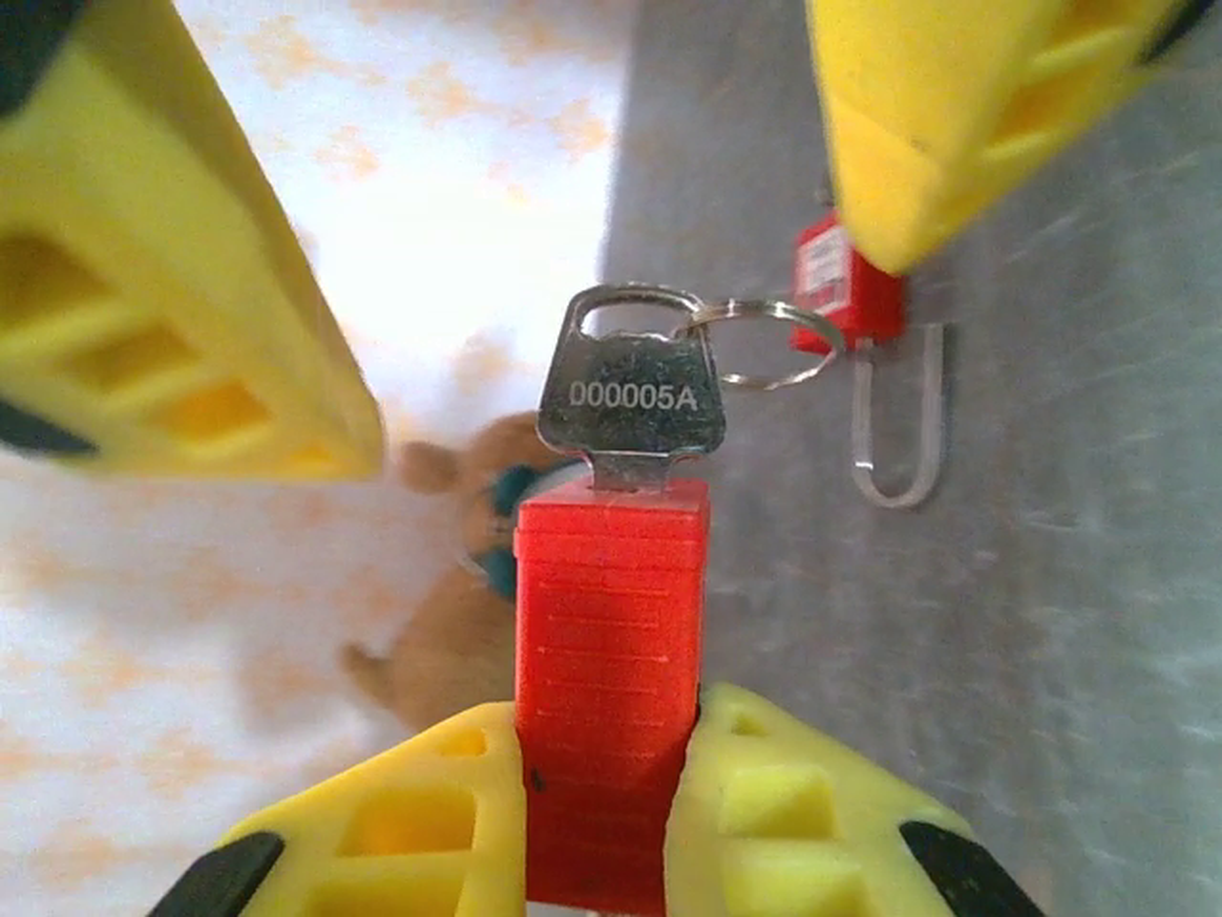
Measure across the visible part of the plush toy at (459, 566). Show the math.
Real size: about 21.3 cm
Edge pixels: (410, 729), (505, 416)
Size in the image = sqrt((505 - 410)^2 + (729 - 416)^2) = 327 px
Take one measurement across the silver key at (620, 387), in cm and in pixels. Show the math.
Real size: about 2.2 cm
Edge pixels: (545, 387), (718, 387)
Size in the image = 718 - 545 = 173 px
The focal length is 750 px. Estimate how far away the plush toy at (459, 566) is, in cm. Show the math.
Distance = focal length * real size / size in the image = 750 * 21.3 / 327 = 48.9 cm
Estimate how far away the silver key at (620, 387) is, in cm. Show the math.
Distance = focal length * real size / size in the image = 750 * 2.2 / 173 = 9.5 cm
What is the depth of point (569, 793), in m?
0.07
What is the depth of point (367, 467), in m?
0.09
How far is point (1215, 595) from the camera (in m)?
0.15
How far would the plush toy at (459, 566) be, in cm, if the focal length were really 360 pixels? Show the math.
Distance = focal length * real size / size in the image = 360 * 21.3 / 327 = 23.4 cm
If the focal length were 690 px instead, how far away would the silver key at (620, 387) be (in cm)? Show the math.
Distance = focal length * real size / size in the image = 690 * 2.2 / 173 = 8.8 cm
